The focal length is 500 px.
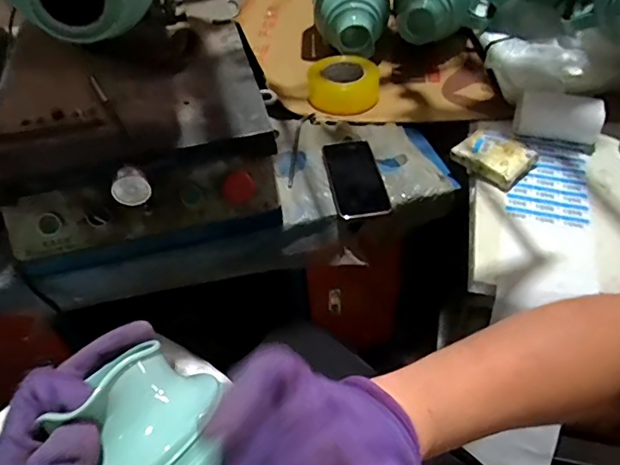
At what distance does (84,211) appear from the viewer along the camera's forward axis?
24.82 inches

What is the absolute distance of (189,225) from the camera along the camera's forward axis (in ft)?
2.25

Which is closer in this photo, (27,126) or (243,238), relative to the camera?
(27,126)

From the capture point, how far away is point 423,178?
763 mm

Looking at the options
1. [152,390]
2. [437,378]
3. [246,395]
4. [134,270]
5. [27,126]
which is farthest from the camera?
[134,270]

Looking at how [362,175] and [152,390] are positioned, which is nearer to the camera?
[152,390]

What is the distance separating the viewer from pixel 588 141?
78.1 cm

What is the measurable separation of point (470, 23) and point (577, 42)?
20.0cm

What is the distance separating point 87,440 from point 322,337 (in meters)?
0.33

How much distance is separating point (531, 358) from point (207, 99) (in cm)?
50.3

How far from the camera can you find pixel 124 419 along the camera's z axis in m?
0.26

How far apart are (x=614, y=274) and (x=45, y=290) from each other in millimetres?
732

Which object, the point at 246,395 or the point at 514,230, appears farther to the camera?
the point at 514,230

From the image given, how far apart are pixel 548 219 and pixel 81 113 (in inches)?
24.61

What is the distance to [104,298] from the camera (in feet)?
2.36

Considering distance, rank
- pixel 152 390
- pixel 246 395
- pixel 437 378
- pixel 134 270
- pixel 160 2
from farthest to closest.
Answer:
pixel 160 2 → pixel 134 270 → pixel 437 378 → pixel 152 390 → pixel 246 395

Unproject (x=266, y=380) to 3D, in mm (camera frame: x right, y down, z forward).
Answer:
(-19, 64, 214)

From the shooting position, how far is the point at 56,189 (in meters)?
0.62

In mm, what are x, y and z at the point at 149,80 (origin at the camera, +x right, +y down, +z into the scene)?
(-228, -216, 707)

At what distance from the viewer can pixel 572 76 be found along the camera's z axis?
827 millimetres

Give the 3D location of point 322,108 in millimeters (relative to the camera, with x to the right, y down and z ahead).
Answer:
(24, -230, 922)

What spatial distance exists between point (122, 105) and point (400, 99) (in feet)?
1.59

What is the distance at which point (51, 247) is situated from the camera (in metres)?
0.64
